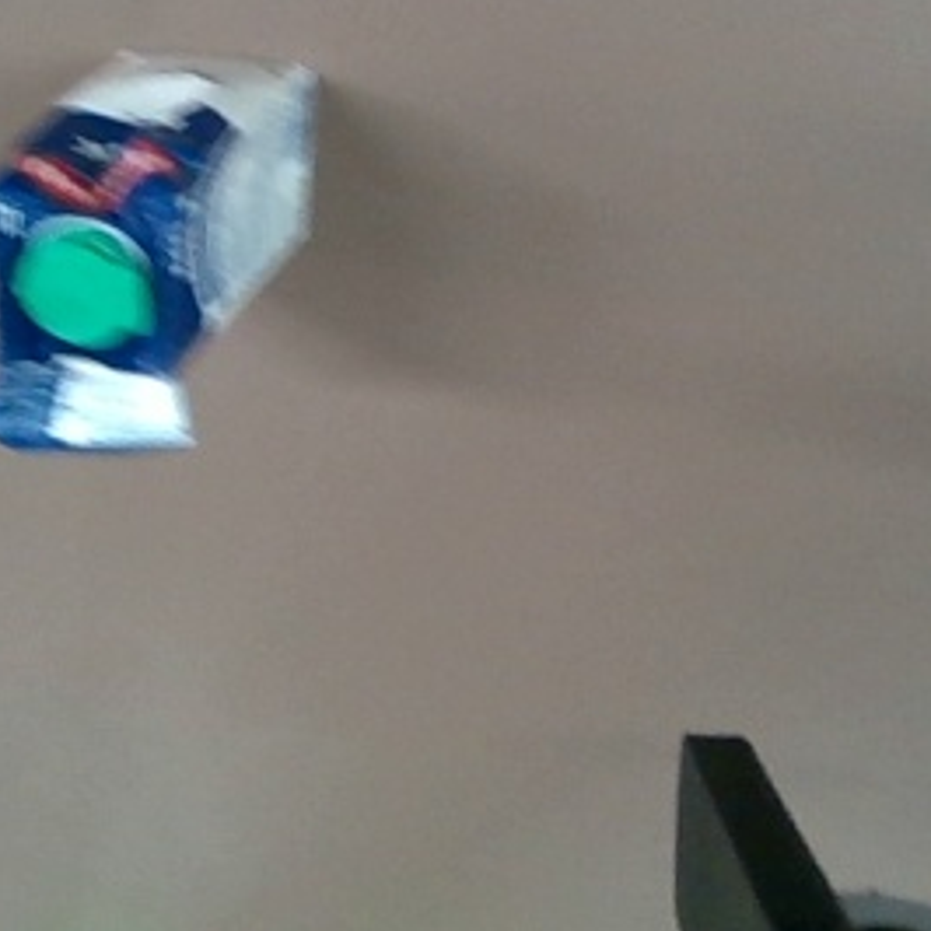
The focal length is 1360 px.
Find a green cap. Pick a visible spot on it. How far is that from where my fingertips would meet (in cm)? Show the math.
Where the fingertips would meet: pixel (294, 768), depth ≈ 16.4 cm
Green cap: pixel (82, 285), depth ≈ 36.0 cm
Ahead = object depth - fingertip depth = 36.0 - 16.4 = 19.6 cm
Right of the fingertips ≈ -6.9 cm
Down from the fingertips ≈ -5.7 cm
Total distance = sqrt(ahead^2 + right^2 + down^2) = sqrt(19.6^2 + (-6.9)^2 + (-5.7)^2) = 21.5 cm
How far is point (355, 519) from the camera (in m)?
0.59
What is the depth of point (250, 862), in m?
0.67
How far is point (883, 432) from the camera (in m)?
0.55
